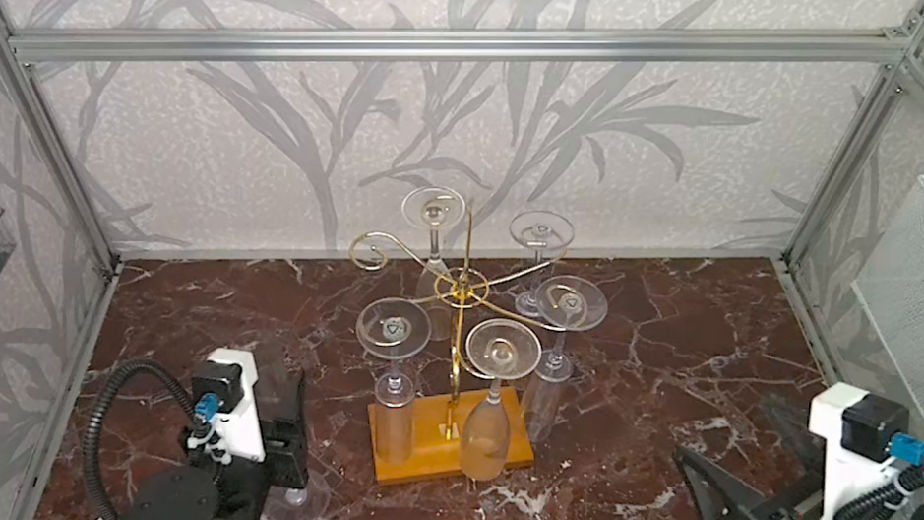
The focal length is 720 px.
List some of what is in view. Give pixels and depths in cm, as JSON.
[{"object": "front amber wine glass", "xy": [501, 350], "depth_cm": 68.9}, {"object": "back right clear wine glass", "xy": [536, 231], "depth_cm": 80.1}, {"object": "gold wire glass rack", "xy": [462, 290], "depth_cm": 76.0}, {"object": "aluminium frame crossbar", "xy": [25, 45], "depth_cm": 95.3}, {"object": "back centre clear wine glass", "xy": [436, 208], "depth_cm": 81.2}, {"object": "right front clear wine glass", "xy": [567, 304], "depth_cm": 72.0}]
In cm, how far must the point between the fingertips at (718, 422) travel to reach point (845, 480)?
11.2
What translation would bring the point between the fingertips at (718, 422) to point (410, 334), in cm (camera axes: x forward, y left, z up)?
12.0, 24.8, 6.8
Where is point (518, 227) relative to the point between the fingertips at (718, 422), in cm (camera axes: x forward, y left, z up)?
22.5, 13.0, 18.5
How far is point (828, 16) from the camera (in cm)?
96.4
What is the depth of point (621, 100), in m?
1.065
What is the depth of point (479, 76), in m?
1.037
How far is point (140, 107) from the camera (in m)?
1.061
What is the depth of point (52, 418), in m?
1.087
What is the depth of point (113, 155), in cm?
112.4
